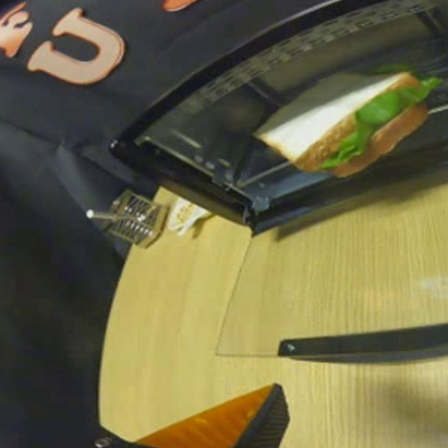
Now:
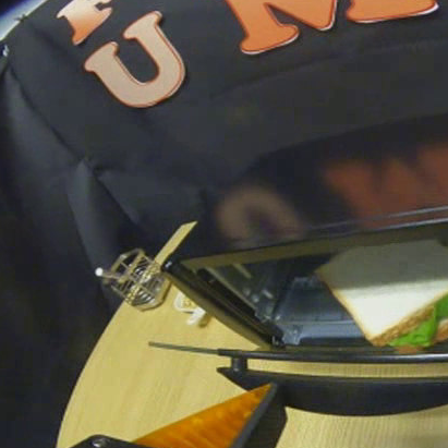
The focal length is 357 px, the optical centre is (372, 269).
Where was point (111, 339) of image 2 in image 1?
[125, 286]
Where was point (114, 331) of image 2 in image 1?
[127, 277]
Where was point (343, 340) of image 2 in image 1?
[306, 190]
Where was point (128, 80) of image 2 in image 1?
[74, 64]
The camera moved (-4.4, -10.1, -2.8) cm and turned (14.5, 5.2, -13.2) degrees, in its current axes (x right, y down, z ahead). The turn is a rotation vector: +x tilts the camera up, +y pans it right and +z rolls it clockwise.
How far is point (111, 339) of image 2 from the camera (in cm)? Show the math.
Same point in image 1: (125, 286)
Lens distortion: too large to triangulate
Depth ≈ 61.3 cm
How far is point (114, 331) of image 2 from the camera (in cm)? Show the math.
Same point in image 1: (127, 277)
Lens distortion: too large to triangulate
Depth ≈ 62.3 cm
